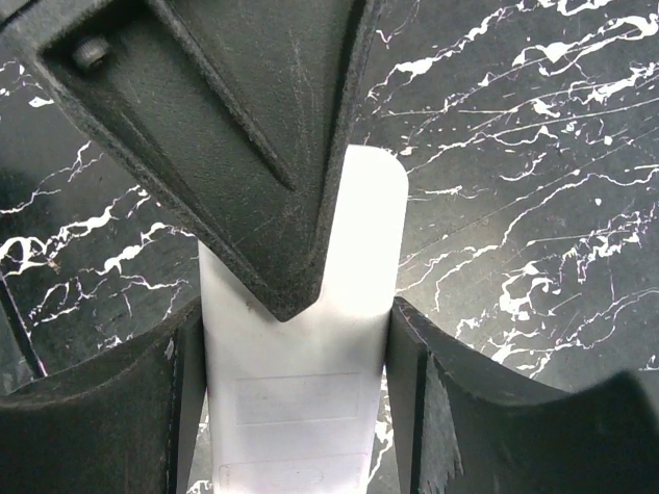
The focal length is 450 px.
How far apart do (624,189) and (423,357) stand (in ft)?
1.06

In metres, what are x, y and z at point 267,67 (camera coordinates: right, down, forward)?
(-0.012, -0.033, 0.083)

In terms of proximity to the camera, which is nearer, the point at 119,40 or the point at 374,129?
the point at 119,40

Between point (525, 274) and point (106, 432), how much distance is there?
1.026ft

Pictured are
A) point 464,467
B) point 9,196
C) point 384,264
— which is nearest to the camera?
point 464,467

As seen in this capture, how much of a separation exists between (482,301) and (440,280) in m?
0.03

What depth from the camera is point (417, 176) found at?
335 millimetres

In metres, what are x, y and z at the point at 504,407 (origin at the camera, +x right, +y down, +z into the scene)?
(0.020, 0.018, 0.051)

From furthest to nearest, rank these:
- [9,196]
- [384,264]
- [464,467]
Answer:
[9,196] > [384,264] > [464,467]

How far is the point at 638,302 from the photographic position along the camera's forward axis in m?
0.33

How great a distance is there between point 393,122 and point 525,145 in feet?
0.33

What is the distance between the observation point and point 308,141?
0.09 m

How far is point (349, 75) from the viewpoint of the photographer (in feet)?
0.29

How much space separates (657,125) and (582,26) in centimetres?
9.6

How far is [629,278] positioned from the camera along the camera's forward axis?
0.33 m

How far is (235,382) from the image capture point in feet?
0.41

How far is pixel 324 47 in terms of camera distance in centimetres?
8.6

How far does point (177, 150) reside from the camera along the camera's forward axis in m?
0.08

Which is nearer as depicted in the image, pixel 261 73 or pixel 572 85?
pixel 261 73

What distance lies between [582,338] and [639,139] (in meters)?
0.16

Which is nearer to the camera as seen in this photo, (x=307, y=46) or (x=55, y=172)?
(x=307, y=46)

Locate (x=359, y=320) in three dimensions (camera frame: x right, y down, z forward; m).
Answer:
(0.008, 0.020, 0.125)

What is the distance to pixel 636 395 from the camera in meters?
0.04
